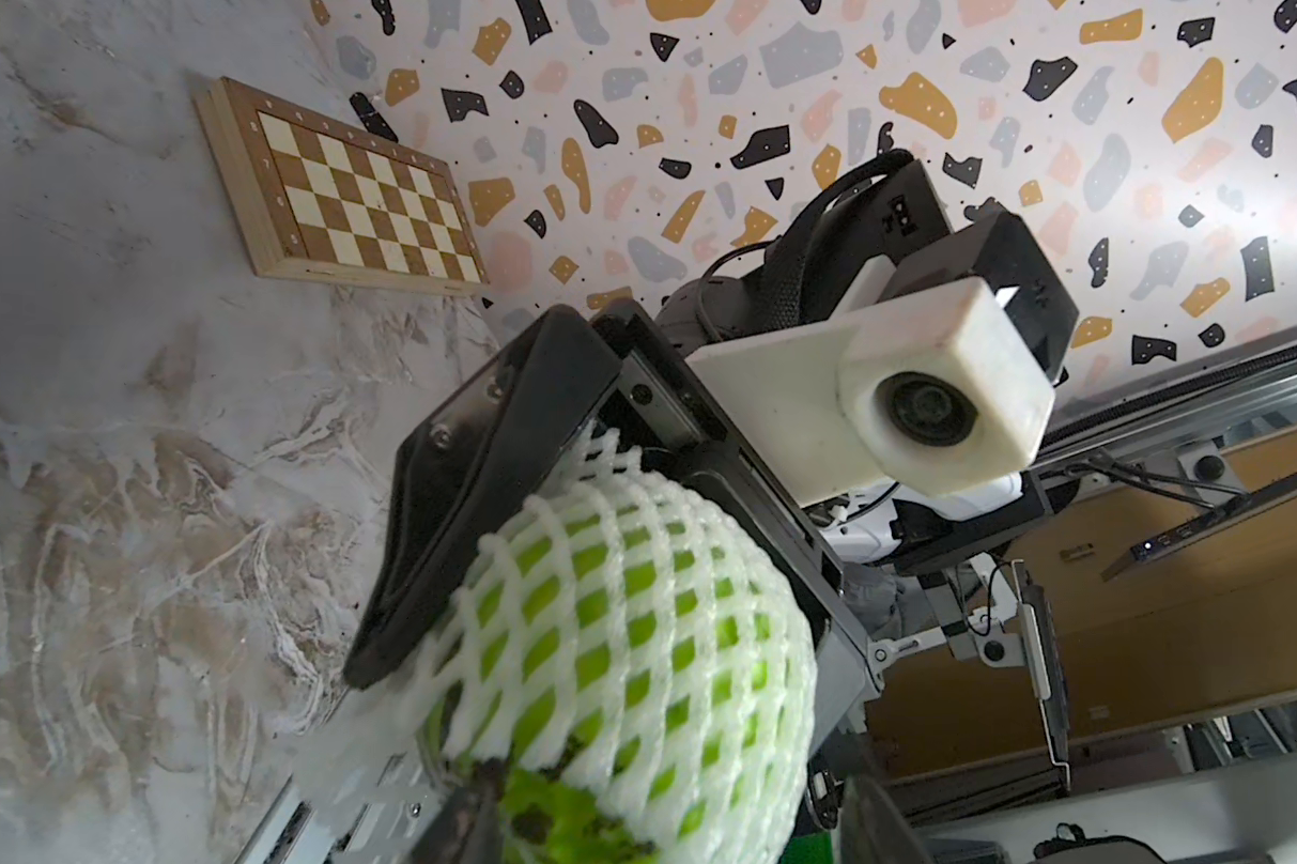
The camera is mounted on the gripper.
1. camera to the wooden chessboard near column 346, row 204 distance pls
It's roughly 53.3 centimeters from the lens.
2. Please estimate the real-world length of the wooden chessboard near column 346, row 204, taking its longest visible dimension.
22.9 centimeters or so.
